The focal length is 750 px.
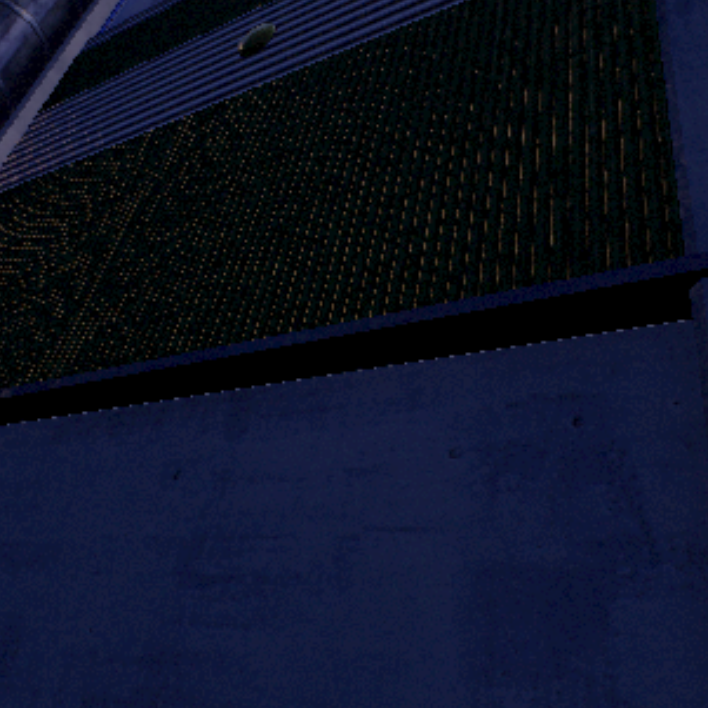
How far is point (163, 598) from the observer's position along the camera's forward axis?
3.43 meters

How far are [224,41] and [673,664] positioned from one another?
6474 mm

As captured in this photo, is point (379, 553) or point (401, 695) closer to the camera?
point (401, 695)

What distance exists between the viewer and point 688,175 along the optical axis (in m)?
2.93

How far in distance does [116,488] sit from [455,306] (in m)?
2.09

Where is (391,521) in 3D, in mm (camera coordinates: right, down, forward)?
(143, 633, 3038)

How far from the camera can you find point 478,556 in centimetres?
277

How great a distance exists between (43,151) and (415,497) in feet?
21.5

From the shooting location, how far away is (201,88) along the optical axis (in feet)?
21.6

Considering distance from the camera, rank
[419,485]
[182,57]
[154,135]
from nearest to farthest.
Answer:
[419,485], [154,135], [182,57]

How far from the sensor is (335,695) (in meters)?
2.77

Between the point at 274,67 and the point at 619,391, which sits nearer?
the point at 619,391

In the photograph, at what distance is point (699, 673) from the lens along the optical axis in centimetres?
224

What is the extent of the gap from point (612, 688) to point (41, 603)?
108 inches

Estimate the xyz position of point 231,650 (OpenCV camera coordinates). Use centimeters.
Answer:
(-48, 114, 310)

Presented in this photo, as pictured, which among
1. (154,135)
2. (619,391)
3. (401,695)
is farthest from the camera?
(154,135)

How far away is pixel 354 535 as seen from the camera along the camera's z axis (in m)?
3.09

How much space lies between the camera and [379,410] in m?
3.38

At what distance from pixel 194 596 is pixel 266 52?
15.4 feet

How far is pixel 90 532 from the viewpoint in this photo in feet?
12.9

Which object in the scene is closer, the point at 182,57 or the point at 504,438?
the point at 504,438

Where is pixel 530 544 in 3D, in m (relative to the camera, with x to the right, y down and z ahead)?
(0.60, 0.64, 2.69)

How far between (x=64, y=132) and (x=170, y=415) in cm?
505
